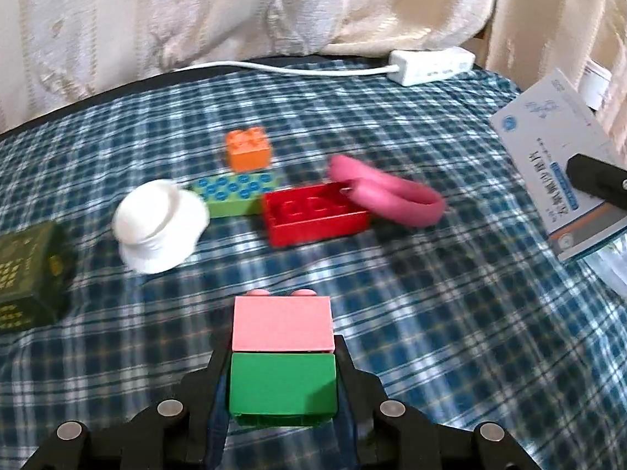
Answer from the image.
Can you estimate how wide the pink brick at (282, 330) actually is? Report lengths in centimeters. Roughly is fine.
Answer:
Roughly 2 cm
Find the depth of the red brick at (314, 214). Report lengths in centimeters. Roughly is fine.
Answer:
Roughly 21 cm
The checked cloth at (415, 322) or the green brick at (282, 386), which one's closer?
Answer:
The green brick
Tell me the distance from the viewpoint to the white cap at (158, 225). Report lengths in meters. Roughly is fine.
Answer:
Roughly 0.20 m
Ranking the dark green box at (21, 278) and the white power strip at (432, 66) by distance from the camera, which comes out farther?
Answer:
The white power strip
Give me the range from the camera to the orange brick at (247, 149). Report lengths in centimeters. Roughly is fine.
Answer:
Roughly 26 cm
